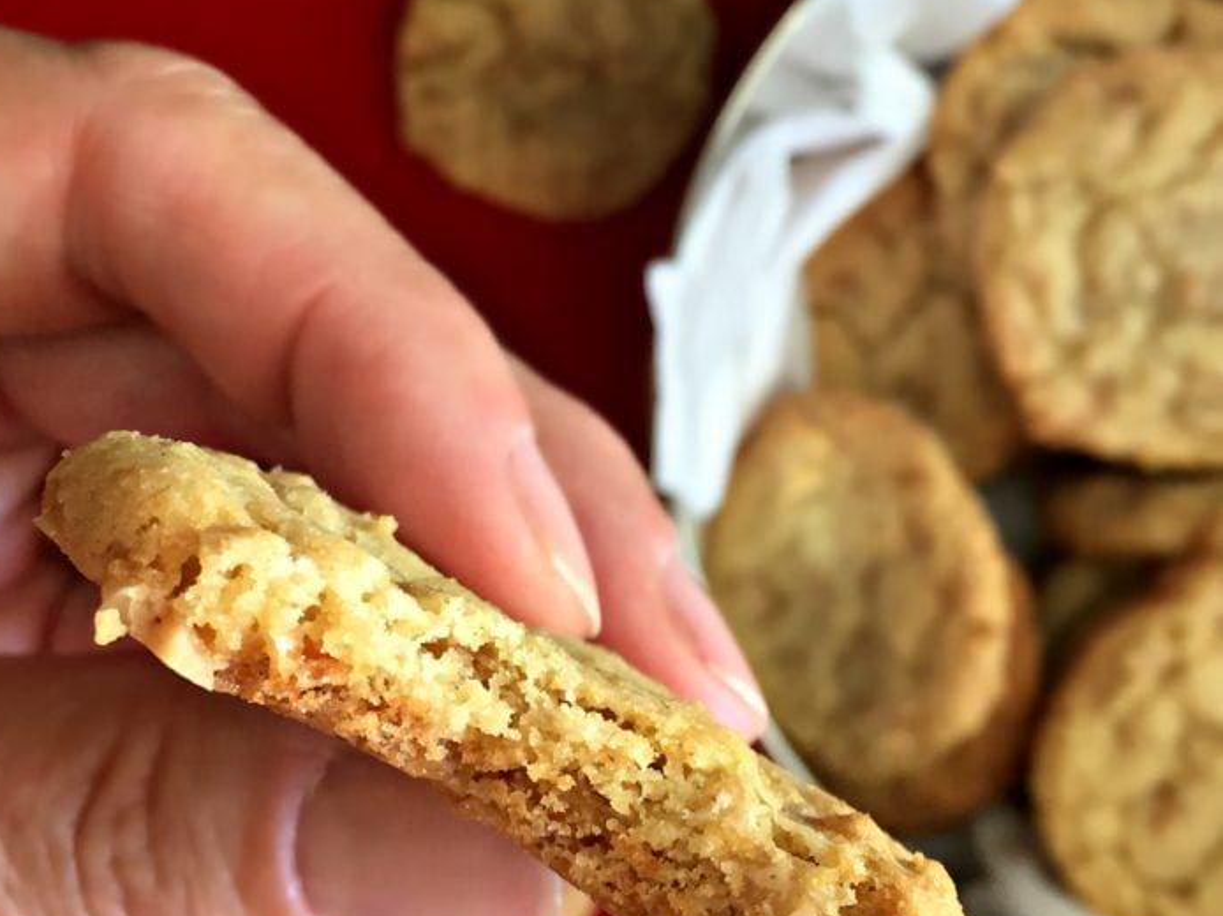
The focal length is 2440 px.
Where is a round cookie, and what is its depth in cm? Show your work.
Position in the image: (874, 605)
Edges: (790, 397), (959, 816)
Size in pixels = sqrt((959 - 790)**2 + (816 - 397)**2) = 452 px
Physical size ~ 6.8 cm
Distance from the camera = focal length * physical size / size in pixels = 2440 * 6.8 / 452 = 36.7 cm
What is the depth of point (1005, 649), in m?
0.36
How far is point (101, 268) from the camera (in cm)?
31.6
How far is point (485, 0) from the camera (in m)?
0.39
